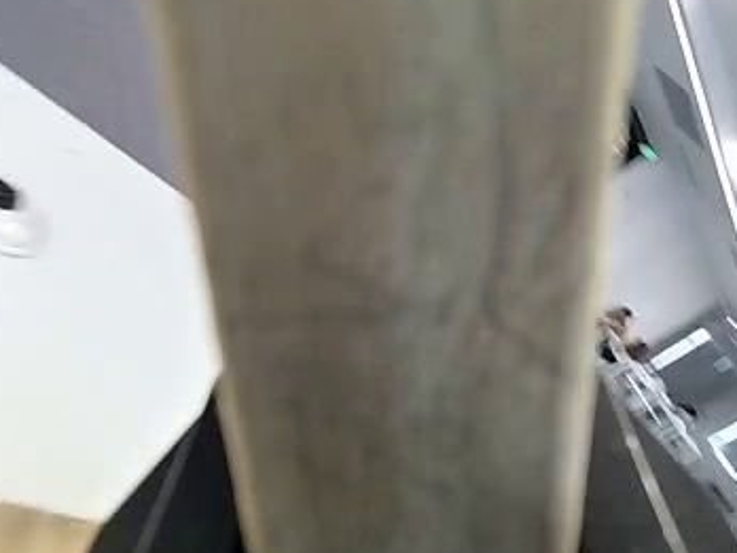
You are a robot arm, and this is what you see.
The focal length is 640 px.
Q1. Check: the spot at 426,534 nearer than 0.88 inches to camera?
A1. no

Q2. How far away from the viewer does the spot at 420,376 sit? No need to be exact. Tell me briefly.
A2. 2 inches from the camera.

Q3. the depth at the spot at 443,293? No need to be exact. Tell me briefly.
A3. 2 inches from the camera.

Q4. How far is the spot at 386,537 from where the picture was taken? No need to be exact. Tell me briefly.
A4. Somewhere near 2 inches.

